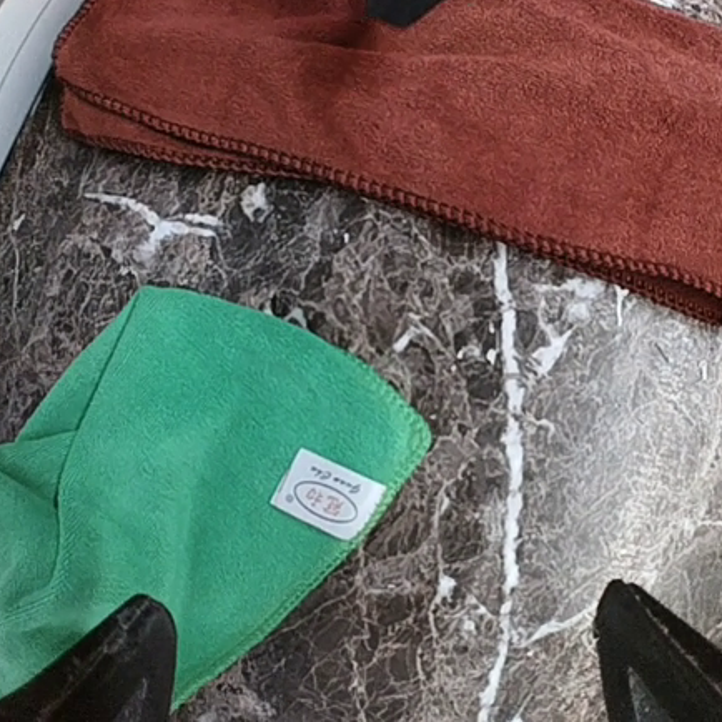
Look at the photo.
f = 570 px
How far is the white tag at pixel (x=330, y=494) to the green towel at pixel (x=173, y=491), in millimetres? Looks like 59 millimetres.
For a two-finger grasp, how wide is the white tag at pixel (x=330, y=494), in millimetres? Maybe 35 millimetres.
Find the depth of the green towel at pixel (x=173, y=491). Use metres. Roughly 0.198 metres from the viewpoint.
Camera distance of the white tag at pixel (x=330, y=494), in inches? The white tag at pixel (x=330, y=494) sits about 7.9 inches away.
